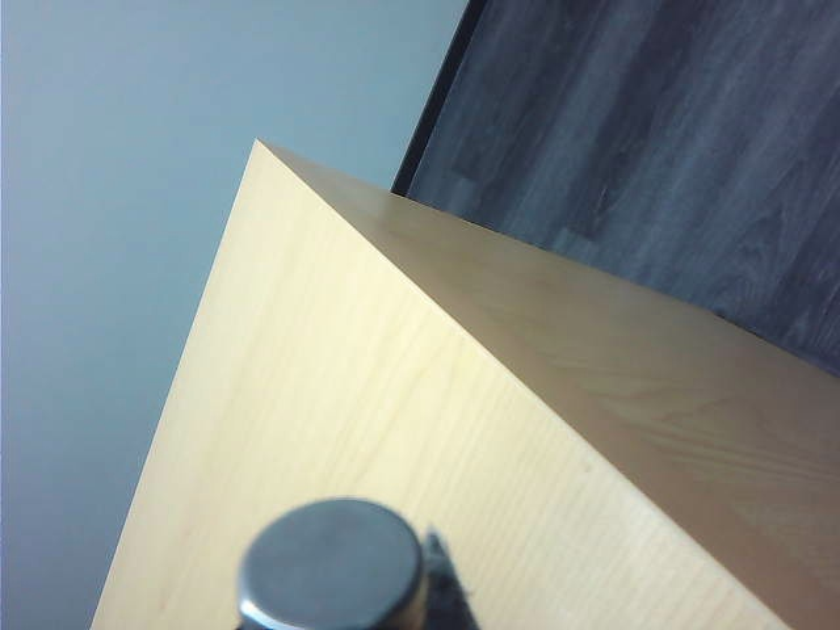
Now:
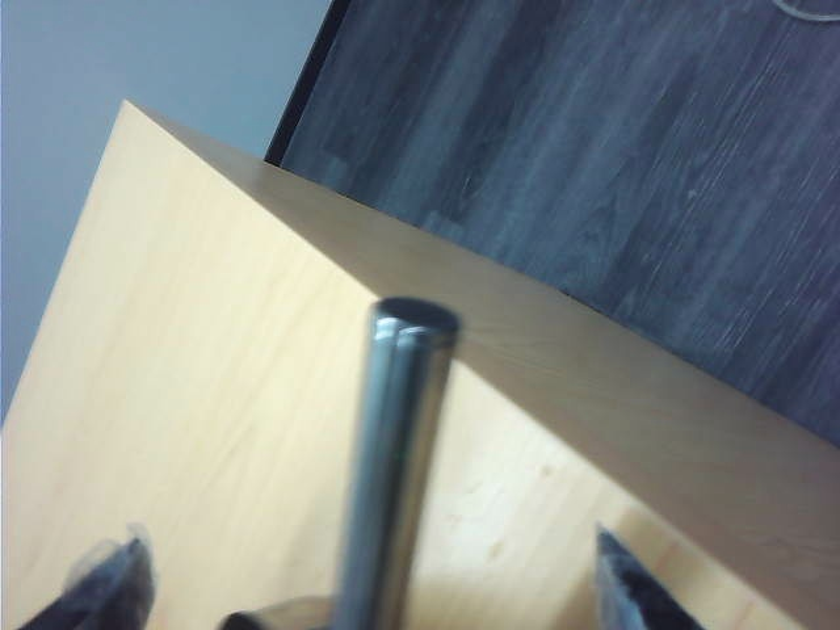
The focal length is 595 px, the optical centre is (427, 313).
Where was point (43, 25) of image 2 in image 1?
[196, 71]
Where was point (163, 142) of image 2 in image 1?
[288, 182]
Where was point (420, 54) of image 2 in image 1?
[550, 66]
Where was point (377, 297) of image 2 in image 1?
[505, 366]
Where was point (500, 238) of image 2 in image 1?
[641, 256]
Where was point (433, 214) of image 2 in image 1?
[565, 231]
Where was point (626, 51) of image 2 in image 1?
[789, 42]
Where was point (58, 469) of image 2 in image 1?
[191, 509]
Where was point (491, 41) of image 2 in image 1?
[628, 45]
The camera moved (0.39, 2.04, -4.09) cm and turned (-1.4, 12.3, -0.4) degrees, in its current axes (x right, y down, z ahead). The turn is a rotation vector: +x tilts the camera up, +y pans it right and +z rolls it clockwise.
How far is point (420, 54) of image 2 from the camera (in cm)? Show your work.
Match in image 1: (550, 66)
Lens distortion: small
Without the rotation = (550, 66) rotated by (1.4, -12.3, 0.4) degrees = (423, 55)
Shift in x = 423 - 420 = 3 px, too small to triangulate
Depth by eye ≈ 145.6 cm
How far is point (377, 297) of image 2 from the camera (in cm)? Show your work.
Match in image 1: (505, 366)
Lens distortion: small
Without the rotation = (505, 366) rotated by (1.4, -12.3, 0.4) degrees = (376, 351)
Shift in y = 351 - 297 = 54 px
Pixels from centre = 351 - 313 = 38 px
Depth = (focal length * move down - pixels from centre * move ahead) / shift = (595 * 2.04 - 38 * (-4.09)) / 54 = (1213.8 - (-155.42)) / 54 = 1369.22 / 54 = 25.4 cm
